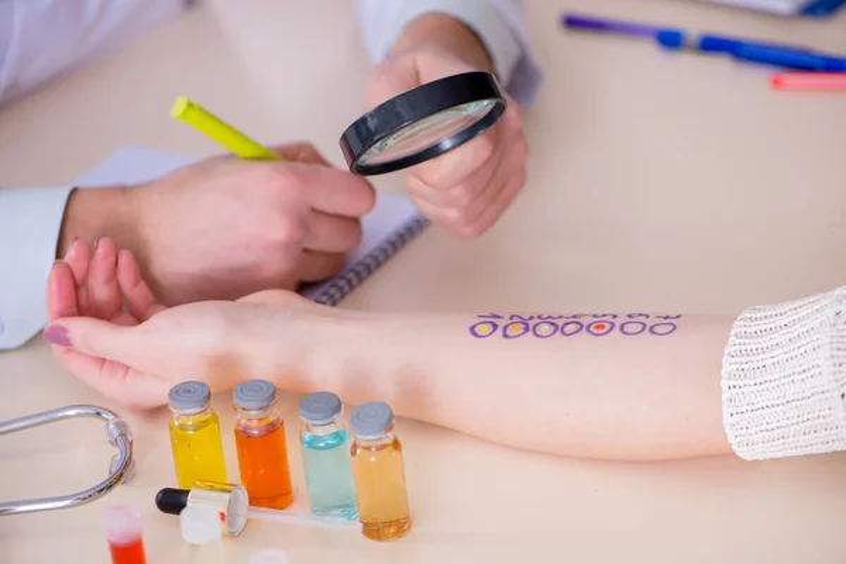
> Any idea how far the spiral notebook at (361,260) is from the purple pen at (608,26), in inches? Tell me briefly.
Roughly 11.4 inches.
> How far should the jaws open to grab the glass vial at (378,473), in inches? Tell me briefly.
The glass vial at (378,473): about 0.8 inches.
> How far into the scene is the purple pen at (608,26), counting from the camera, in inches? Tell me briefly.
About 41.4 inches from the camera.
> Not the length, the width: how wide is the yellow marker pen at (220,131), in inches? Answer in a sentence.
It measures about 0.4 inches.
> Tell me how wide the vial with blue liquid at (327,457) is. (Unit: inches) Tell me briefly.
Probably around 0.7 inches.
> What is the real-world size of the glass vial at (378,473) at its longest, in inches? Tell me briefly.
close to 2.2 inches
